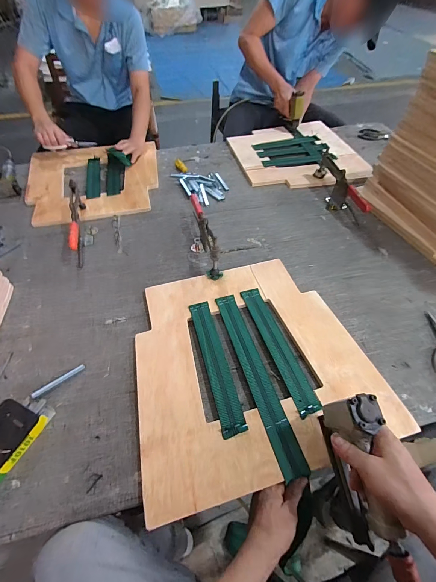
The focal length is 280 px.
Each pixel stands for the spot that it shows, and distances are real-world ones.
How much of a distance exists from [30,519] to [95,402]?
185 mm

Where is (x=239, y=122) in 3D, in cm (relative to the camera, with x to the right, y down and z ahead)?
(10.1, -79.5, 133.0)

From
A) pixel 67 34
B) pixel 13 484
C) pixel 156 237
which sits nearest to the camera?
pixel 13 484

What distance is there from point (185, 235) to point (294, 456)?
62.5 cm

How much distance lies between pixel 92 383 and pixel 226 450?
0.964 ft

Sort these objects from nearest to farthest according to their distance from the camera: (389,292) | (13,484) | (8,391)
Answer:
1. (13,484)
2. (8,391)
3. (389,292)

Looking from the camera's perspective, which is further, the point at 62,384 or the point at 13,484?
the point at 62,384

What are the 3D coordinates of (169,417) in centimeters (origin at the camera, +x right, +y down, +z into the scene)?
(-8.9, 23.3, 50.2)

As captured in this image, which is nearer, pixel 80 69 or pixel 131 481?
pixel 131 481

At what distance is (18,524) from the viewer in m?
0.42

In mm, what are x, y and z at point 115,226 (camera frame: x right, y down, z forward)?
(-321, -200, 863)

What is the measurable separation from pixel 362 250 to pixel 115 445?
2.576 ft

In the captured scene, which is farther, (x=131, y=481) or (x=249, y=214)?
(x=249, y=214)

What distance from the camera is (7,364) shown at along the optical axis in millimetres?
576

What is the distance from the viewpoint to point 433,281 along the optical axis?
74.2 cm

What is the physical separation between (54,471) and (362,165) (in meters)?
1.29

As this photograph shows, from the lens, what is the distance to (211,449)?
1.549ft

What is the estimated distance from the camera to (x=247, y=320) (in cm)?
65.5

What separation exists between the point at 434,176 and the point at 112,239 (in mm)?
891

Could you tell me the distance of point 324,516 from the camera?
0.78 meters

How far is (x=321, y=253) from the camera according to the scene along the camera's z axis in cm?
80.4

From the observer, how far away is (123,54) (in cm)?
113.9

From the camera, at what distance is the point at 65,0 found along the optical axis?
1028 mm
